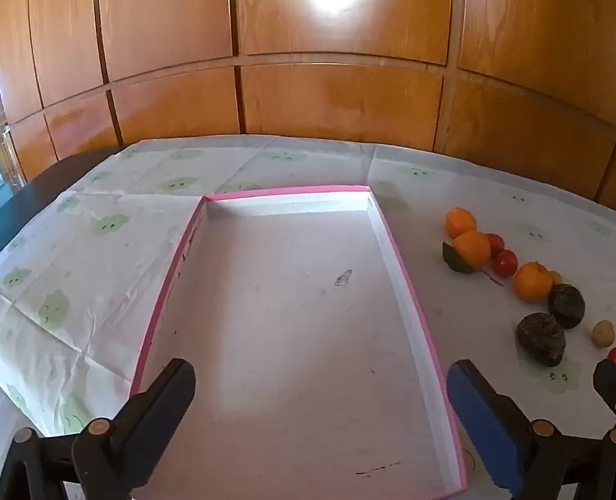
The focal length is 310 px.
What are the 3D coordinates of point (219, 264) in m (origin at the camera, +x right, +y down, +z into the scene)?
(-0.084, 0.013, 0.285)

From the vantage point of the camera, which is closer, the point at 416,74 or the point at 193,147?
the point at 416,74

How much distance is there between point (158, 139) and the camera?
628mm

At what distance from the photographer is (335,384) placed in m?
0.191

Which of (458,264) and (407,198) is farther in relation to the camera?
(407,198)

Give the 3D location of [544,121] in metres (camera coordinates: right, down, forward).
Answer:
(0.426, -0.246, 0.407)

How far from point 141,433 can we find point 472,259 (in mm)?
279

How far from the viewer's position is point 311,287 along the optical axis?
0.259 m

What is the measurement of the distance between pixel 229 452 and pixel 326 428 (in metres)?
0.062

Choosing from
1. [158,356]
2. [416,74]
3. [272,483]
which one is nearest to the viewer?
[272,483]

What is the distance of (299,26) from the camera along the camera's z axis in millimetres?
441

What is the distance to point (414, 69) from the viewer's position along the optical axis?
0.444 metres

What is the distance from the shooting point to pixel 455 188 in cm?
40.7

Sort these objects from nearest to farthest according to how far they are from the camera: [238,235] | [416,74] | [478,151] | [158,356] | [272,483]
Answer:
1. [272,483]
2. [158,356]
3. [238,235]
4. [416,74]
5. [478,151]

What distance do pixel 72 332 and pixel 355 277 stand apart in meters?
0.274

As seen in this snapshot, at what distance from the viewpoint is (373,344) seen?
0.215 metres

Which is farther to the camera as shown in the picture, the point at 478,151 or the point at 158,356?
the point at 478,151

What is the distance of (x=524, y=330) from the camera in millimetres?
199

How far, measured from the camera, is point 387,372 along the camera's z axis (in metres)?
0.195

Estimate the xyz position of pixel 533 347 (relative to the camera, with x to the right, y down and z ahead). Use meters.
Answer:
(0.177, 0.074, 0.187)

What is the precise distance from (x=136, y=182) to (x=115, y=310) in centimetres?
29.2

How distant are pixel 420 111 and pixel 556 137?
276mm

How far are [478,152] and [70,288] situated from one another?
0.664 metres
